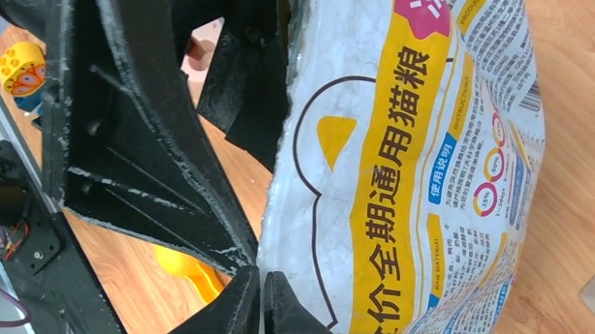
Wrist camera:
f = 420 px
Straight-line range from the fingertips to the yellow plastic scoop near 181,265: 31.3 cm.
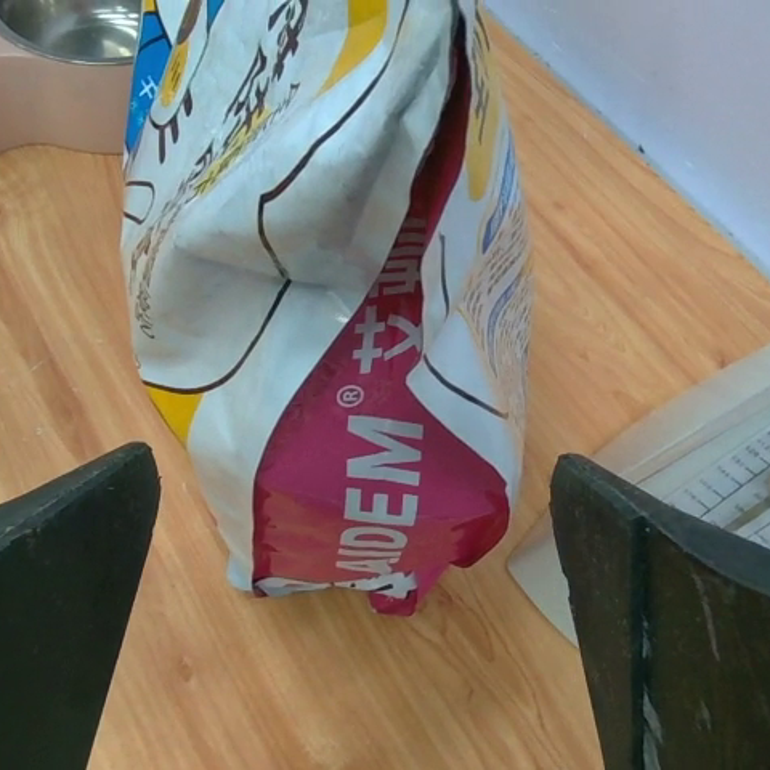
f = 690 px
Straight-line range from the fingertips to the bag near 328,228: 5.0 cm.
